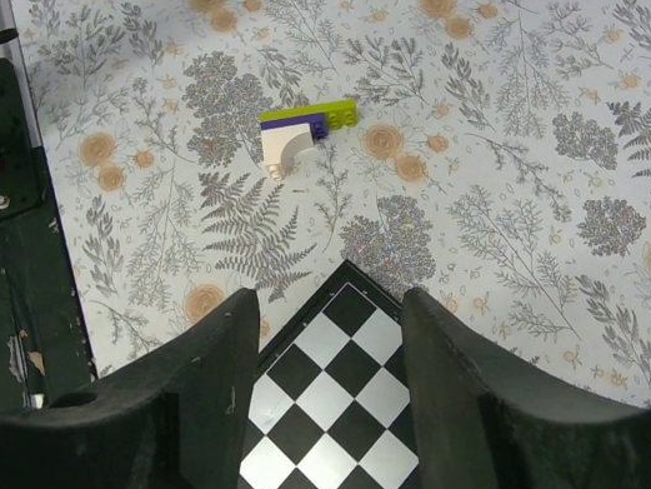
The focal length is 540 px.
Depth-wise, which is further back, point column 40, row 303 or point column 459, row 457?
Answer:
point column 40, row 303
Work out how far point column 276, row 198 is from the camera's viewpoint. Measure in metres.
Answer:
0.539 m
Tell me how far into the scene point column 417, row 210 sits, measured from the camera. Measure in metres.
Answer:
0.521 m
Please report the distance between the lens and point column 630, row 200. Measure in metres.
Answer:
0.504 m
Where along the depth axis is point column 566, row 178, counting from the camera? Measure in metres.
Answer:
0.517 m
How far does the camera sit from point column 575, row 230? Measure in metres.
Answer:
0.500 m
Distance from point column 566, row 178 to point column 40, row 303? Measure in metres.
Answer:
0.525 m
